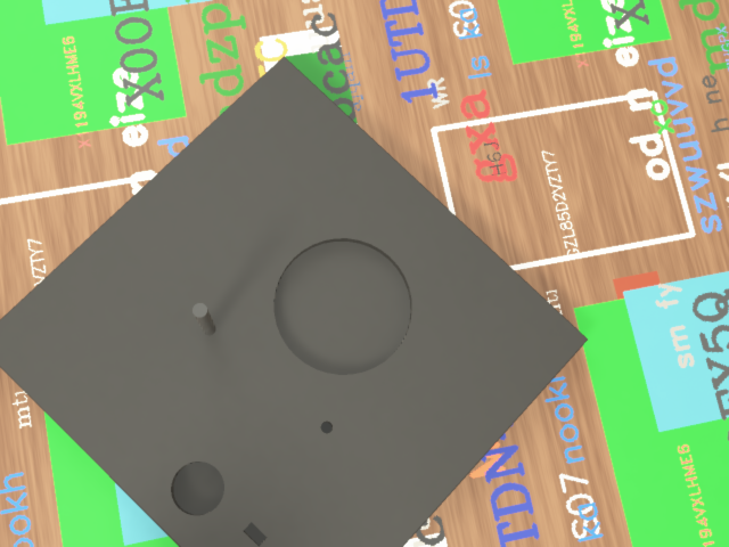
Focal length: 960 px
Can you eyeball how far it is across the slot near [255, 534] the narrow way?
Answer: 4 mm
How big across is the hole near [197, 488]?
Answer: 19 mm
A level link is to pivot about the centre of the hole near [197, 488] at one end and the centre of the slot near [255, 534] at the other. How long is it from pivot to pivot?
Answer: 26 mm
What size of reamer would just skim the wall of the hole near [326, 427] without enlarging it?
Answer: 4 mm
